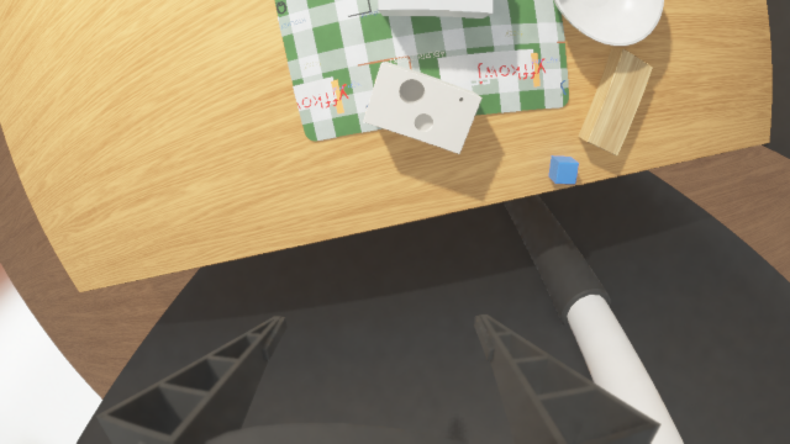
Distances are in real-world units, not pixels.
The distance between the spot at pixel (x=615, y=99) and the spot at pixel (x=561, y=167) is 0.11 m.
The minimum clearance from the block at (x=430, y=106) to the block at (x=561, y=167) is 0.12 m.
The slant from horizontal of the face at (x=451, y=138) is 0 degrees.
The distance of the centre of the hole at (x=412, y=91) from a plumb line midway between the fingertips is 0.08 m.
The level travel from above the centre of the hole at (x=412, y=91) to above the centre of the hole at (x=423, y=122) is 0.03 m.
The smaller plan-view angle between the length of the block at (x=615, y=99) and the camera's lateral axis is 74 degrees.
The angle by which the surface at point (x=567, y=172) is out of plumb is 90 degrees.
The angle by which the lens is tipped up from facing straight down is 28 degrees.
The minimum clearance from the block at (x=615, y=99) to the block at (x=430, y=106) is 0.15 m.
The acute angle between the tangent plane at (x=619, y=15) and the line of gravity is 51 degrees.
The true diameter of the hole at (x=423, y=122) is 0.02 m.
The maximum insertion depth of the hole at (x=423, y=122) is 0.01 m.
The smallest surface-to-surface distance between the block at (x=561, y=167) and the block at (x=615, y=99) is 0.03 m.
